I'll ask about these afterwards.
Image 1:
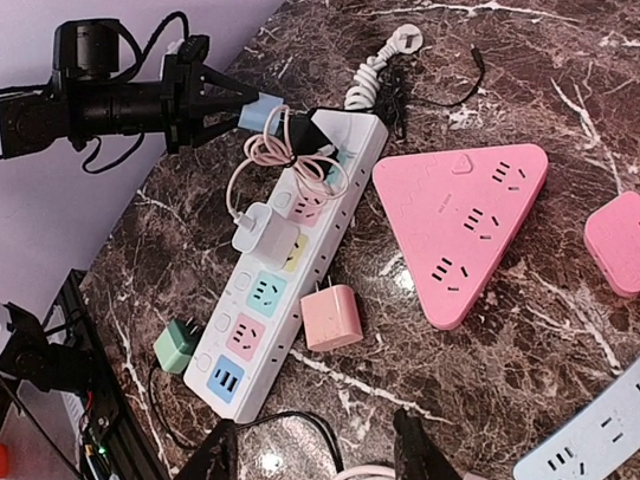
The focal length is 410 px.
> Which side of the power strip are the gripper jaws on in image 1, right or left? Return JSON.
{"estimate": "left"}
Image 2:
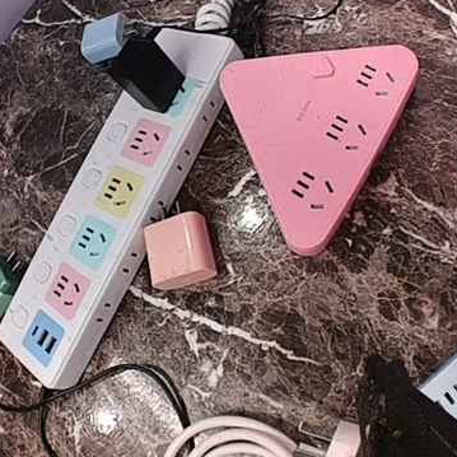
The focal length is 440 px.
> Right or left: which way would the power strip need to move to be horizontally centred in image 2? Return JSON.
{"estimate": "right"}
